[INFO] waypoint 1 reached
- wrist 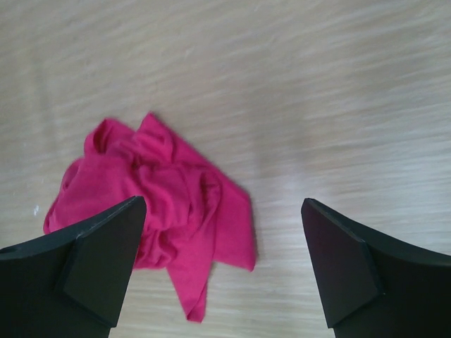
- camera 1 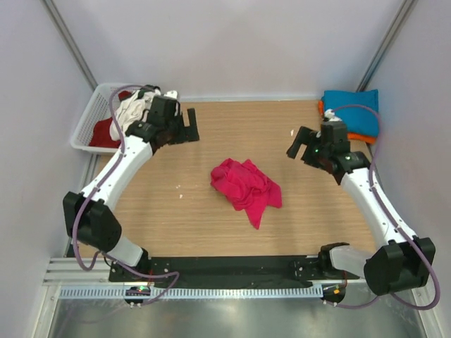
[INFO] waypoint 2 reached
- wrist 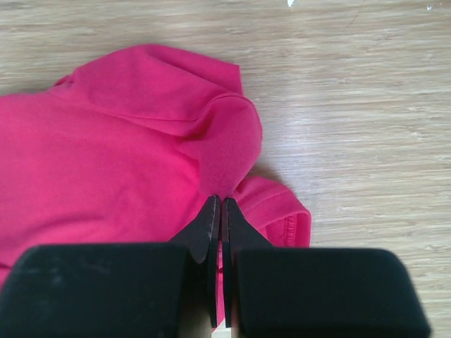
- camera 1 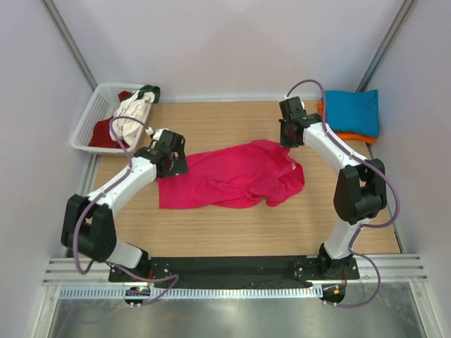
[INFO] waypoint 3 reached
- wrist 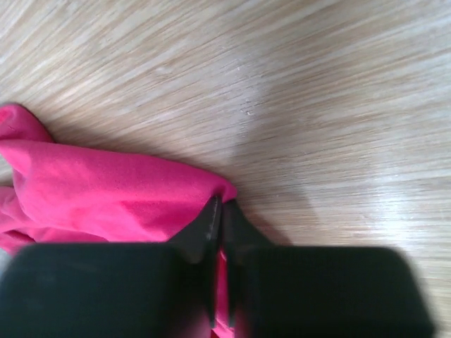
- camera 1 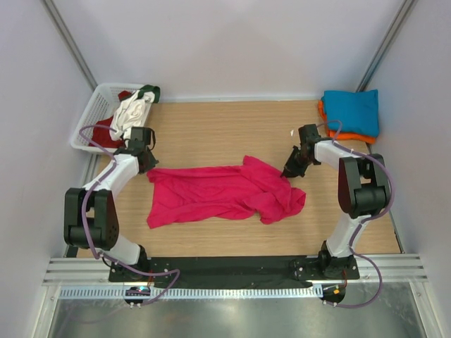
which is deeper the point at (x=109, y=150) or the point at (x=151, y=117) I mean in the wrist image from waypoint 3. The point at (x=109, y=150).
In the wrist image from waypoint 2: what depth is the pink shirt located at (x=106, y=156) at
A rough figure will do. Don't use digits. Twenty-five centimetres.
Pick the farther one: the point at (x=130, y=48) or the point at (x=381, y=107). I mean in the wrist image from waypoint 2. The point at (x=381, y=107).
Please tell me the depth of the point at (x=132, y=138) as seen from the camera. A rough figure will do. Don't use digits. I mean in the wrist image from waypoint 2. Twenty-four centimetres.
